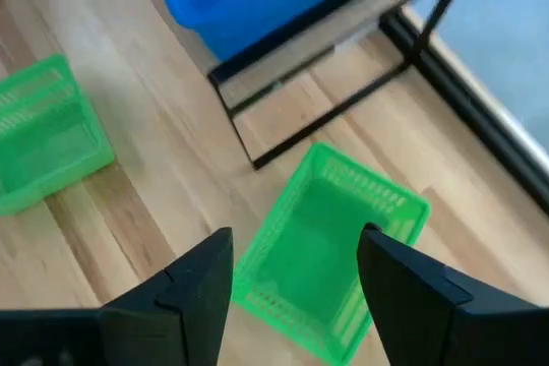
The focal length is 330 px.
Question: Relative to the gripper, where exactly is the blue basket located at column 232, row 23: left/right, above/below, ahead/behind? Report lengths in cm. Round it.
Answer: 3 cm left / 7 cm up / 8 cm forward

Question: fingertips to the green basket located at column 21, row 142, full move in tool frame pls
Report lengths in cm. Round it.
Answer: 29 cm left / 3 cm down / 26 cm forward

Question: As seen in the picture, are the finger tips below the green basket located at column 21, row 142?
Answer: yes

